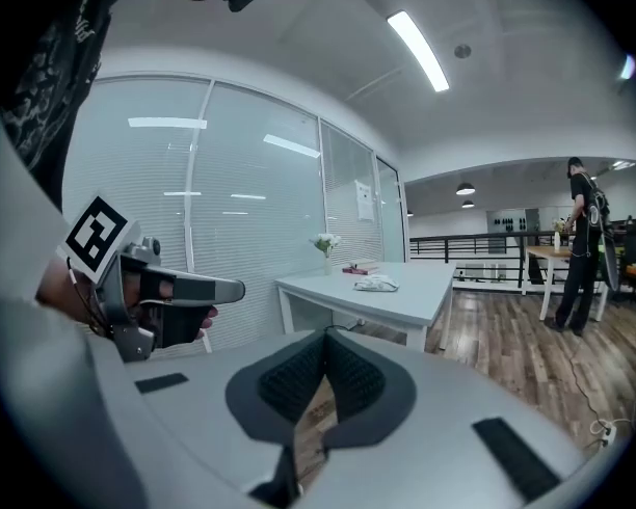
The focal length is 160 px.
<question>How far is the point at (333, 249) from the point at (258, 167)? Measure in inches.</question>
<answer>38.4 in</answer>
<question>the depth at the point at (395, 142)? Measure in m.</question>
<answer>2.631 m</answer>
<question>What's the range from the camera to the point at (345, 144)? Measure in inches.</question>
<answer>67.0 in</answer>
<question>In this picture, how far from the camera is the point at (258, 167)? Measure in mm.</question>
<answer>1071 mm</answer>
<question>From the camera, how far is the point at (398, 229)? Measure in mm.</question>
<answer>2629 mm</answer>
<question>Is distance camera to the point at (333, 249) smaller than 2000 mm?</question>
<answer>yes</answer>
